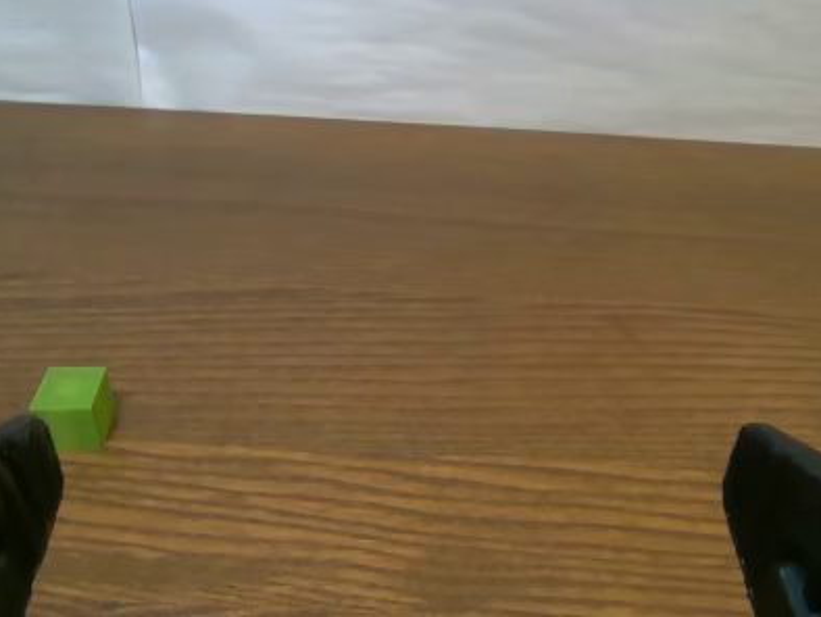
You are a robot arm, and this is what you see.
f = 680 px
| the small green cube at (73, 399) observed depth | 11.5 in. |
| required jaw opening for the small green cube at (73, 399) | 1.3 in. |
